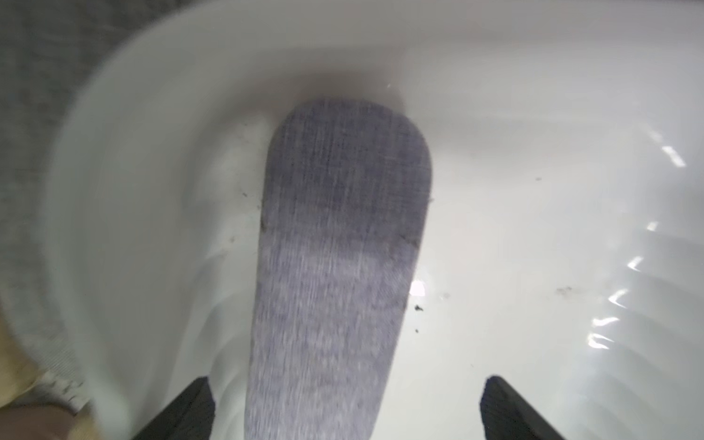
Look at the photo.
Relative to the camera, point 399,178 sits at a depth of 10.1 cm.
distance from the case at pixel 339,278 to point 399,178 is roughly 3.7 cm
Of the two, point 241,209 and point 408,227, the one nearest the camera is point 408,227.
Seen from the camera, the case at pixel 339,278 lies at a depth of 10.8 cm.
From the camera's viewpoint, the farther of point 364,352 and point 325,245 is point 364,352.
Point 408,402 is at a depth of 19.0 cm.
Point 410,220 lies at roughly 10.6 cm from the camera.
